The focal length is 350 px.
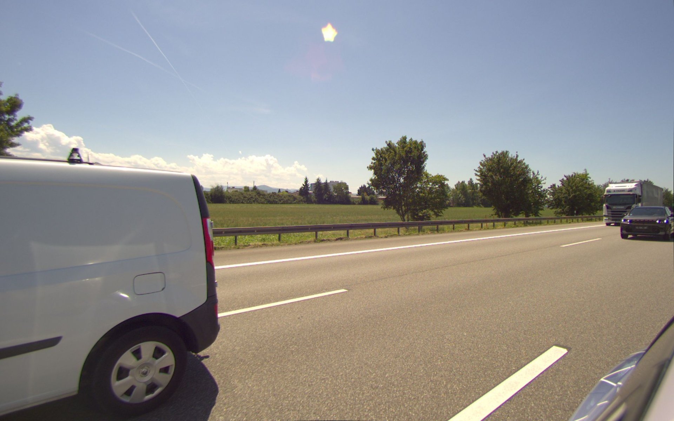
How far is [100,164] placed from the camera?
2606mm

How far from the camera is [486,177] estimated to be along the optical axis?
40585mm

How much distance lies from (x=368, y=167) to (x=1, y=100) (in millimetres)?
23137

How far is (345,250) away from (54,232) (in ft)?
33.3

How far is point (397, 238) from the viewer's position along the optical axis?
16.6m

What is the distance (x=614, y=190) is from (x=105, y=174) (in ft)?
134

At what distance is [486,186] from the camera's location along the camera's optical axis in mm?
39889

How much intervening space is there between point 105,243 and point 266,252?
30.9ft

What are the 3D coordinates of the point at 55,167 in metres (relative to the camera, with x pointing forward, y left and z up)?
(2.40, 1.90, 0.26)

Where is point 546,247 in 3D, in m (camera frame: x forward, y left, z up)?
(12.86, -7.89, -1.47)

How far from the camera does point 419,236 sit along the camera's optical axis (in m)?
17.7

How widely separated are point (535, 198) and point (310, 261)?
139 feet

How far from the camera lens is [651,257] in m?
10.3

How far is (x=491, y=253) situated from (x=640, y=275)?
157 inches

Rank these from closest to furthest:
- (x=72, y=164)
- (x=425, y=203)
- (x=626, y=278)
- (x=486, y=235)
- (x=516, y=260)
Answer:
(x=72, y=164)
(x=626, y=278)
(x=516, y=260)
(x=486, y=235)
(x=425, y=203)

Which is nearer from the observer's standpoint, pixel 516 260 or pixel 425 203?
pixel 516 260

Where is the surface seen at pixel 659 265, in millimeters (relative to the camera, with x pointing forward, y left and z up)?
(8899, -8348, -1456)

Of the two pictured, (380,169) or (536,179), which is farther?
(536,179)

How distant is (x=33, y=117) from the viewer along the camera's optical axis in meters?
14.0

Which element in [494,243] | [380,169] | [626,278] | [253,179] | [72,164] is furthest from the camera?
[380,169]

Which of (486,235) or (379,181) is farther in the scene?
(379,181)

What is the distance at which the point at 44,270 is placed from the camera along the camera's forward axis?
223 cm

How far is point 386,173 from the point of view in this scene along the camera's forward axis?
2798 cm
